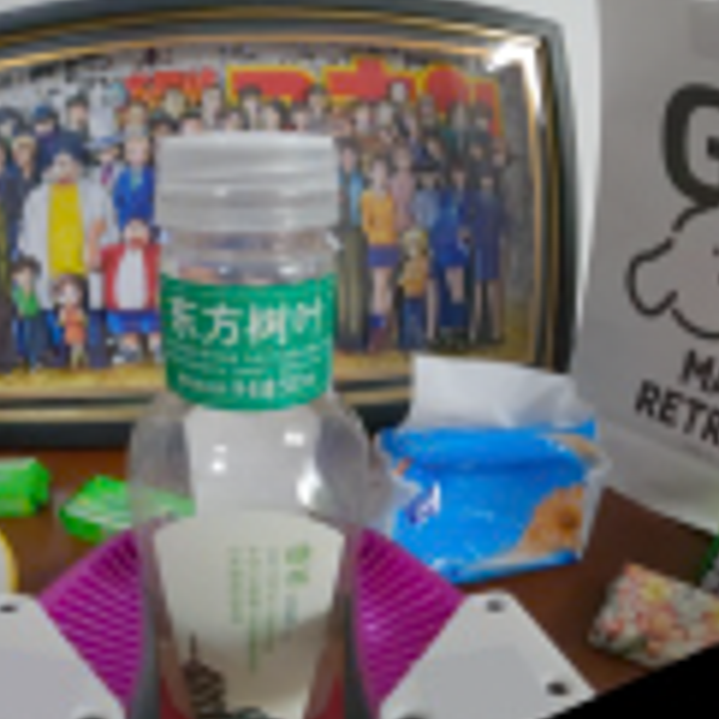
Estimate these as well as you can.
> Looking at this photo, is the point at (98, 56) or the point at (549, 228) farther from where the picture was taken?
the point at (549, 228)
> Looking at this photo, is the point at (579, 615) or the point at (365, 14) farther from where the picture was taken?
the point at (365, 14)
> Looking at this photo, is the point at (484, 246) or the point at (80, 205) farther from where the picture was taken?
the point at (484, 246)
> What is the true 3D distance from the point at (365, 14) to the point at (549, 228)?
Somewhere around 225 mm.
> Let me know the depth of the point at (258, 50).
328 mm, roughly.
